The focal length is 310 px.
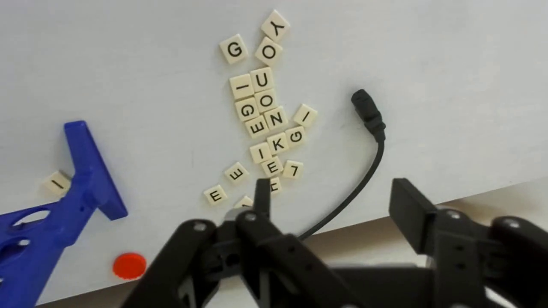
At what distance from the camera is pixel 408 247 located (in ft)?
1.46

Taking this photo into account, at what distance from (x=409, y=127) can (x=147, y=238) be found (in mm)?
305

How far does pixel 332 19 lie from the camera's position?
26.7 cm

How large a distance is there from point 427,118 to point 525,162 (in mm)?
186

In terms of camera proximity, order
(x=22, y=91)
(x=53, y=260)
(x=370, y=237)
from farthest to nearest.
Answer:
(x=370, y=237), (x=22, y=91), (x=53, y=260)

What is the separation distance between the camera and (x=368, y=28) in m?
0.28

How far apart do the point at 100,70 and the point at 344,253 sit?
366mm

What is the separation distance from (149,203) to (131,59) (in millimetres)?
140

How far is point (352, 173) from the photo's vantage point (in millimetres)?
353

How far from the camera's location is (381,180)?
1.207 feet

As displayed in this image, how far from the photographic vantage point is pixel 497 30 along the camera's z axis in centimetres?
30.8

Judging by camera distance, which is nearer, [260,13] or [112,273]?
[260,13]

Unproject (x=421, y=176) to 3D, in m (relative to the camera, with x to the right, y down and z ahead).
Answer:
(0.176, 0.025, 0.381)

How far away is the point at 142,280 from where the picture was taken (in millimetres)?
88

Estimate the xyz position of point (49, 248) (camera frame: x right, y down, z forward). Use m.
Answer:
(-0.142, 0.058, 0.197)

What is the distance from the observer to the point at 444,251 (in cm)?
9.3

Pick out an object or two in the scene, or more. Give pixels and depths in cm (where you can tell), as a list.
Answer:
- red disc (129, 266): 34.2 cm
- black cable plug (368, 113)

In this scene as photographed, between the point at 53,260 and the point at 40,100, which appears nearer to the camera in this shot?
the point at 53,260
